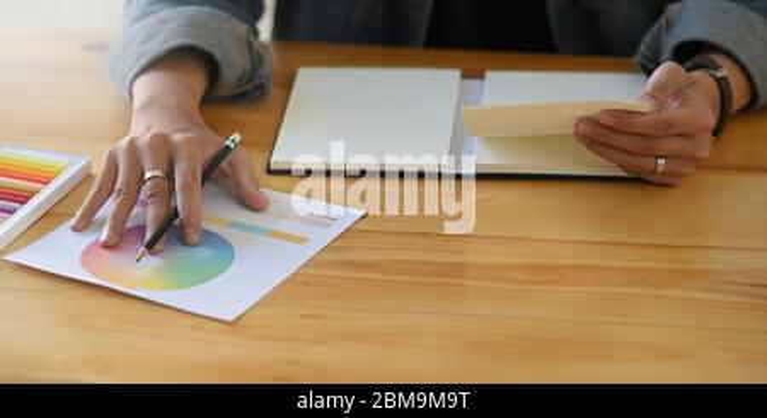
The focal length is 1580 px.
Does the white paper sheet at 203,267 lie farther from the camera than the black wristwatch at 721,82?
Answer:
no
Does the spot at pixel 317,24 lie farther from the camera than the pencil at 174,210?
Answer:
yes
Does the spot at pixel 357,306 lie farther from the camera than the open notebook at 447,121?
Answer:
no
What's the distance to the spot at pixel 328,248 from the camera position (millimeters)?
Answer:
1383 millimeters
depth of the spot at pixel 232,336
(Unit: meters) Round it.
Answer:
1.27 meters
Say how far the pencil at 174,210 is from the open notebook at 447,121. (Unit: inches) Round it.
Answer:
12 inches
